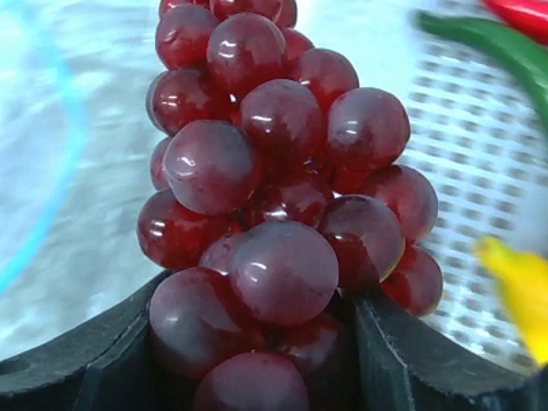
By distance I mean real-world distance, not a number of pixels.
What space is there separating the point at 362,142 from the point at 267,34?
0.04 metres

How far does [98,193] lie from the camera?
0.41 metres

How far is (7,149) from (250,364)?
1.385 ft

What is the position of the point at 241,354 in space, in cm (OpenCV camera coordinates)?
(-0.6, 2.6, 9.4)

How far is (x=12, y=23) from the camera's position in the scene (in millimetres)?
454

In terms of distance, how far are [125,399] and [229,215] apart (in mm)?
62

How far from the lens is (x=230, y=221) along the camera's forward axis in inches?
4.90

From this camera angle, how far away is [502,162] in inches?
11.51

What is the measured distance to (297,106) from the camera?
119 millimetres

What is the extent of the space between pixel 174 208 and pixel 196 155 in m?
0.02

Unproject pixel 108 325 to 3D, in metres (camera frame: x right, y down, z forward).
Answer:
(-0.030, 0.021, 0.096)

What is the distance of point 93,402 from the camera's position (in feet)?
0.18

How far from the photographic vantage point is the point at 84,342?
3.44 inches

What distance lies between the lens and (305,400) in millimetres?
91

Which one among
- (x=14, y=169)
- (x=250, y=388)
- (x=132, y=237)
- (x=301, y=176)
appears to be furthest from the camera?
(x=14, y=169)

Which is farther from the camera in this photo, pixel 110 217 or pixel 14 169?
pixel 14 169

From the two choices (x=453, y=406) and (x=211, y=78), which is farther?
(x=211, y=78)

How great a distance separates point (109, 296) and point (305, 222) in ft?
1.02

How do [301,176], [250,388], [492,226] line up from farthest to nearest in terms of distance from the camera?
1. [492,226]
2. [301,176]
3. [250,388]

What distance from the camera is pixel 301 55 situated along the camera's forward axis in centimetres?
14.0

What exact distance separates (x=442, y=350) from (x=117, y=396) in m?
0.05

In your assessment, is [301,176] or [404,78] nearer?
[301,176]

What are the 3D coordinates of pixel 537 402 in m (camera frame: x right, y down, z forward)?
(0.016, 0.012, 0.032)
